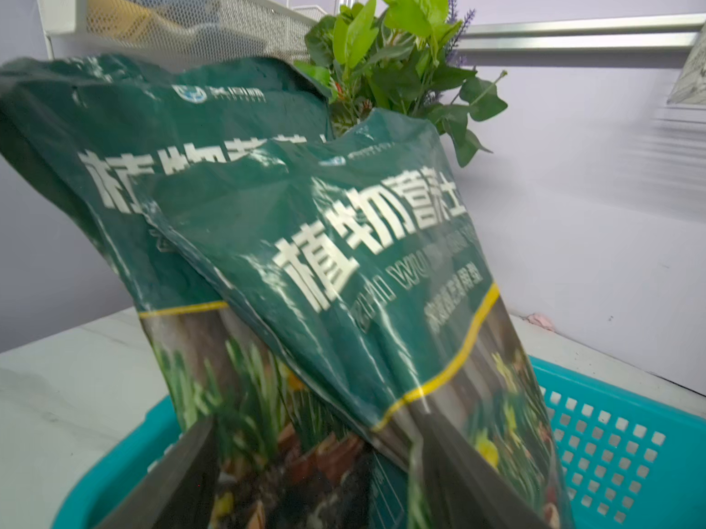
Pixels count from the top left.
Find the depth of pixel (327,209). I'd say 13 cm.
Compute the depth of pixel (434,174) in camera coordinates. It's roughly 19 cm from the lens.
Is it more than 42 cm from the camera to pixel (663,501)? No.
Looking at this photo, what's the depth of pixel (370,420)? Its depth is about 11 cm.
